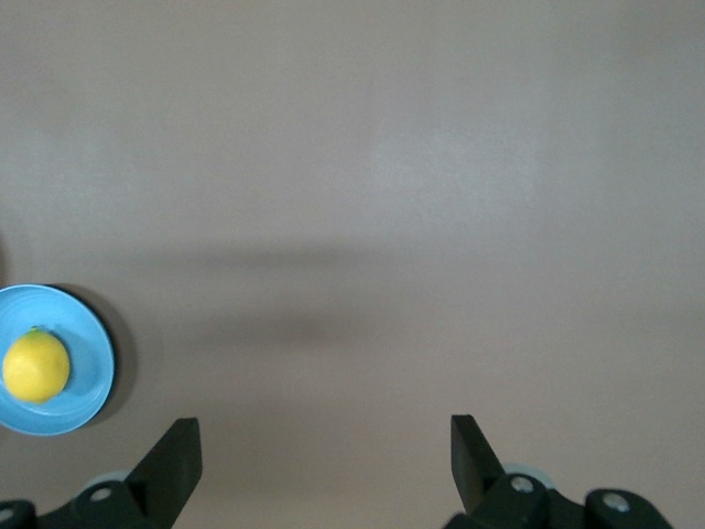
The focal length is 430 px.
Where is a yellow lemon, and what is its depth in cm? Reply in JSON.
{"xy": [36, 366], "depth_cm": 50.6}
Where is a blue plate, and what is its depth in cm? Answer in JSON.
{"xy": [94, 364], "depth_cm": 55.4}
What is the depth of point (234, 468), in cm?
57.3
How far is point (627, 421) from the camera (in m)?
0.537
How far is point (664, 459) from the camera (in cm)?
54.2
